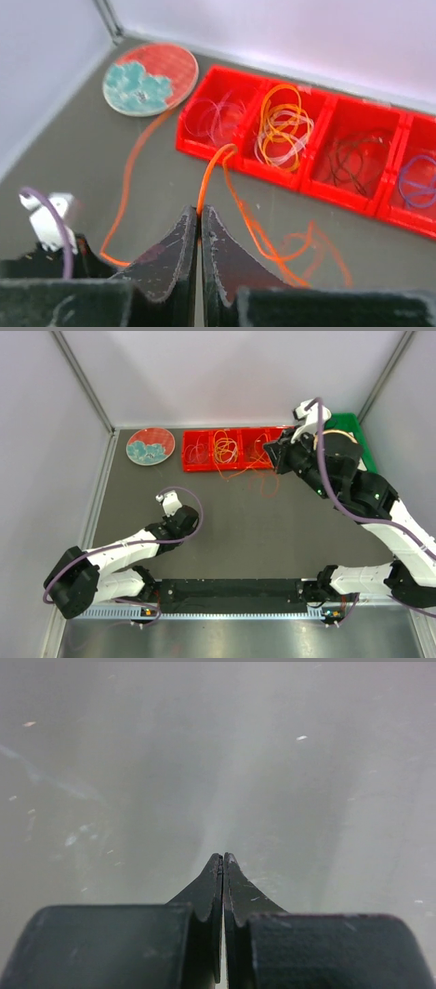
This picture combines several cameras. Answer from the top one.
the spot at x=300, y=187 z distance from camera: 605 millimetres
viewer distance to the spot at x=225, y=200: 650 millimetres
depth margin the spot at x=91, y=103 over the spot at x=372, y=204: 271 millimetres
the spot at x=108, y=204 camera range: 682 millimetres
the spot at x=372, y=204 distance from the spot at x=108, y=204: 459 millimetres
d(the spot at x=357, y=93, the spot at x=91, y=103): 581 millimetres
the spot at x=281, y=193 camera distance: 641 millimetres
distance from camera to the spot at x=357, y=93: 747 millimetres
